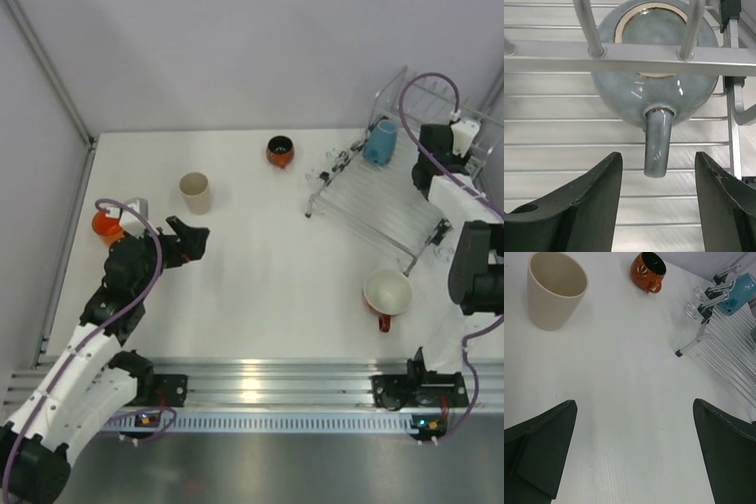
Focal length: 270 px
Distance from the fingertips to the grey mug seen at (644, 95): 42 millimetres.
